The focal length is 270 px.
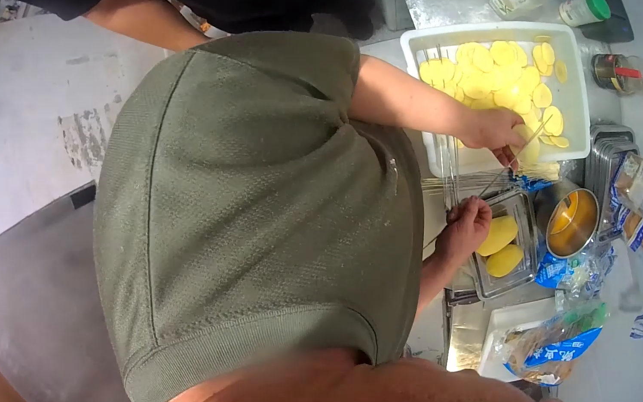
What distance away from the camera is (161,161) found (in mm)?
87

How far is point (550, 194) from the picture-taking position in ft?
1.565

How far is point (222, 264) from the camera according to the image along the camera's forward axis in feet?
0.330

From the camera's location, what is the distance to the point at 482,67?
1.393 feet

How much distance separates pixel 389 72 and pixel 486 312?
75.2 centimetres

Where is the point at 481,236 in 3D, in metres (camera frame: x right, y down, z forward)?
(0.270, 0.057, 0.384)

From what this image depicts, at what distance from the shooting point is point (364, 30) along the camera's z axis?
112.4 centimetres

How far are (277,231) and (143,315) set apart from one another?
0.071 metres

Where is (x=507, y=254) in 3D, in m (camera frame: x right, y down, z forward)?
(0.495, 0.134, 0.564)

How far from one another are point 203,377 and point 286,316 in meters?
0.048

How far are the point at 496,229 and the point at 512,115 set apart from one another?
30.0 centimetres

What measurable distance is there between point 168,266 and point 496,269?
739 millimetres

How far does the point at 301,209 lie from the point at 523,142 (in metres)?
0.405

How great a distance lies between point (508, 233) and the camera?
20.11 inches

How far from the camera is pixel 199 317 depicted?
0.313 feet

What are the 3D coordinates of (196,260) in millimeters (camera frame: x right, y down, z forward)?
(-52, 24, 100)

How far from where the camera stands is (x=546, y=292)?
0.576 m

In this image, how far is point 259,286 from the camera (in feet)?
0.360
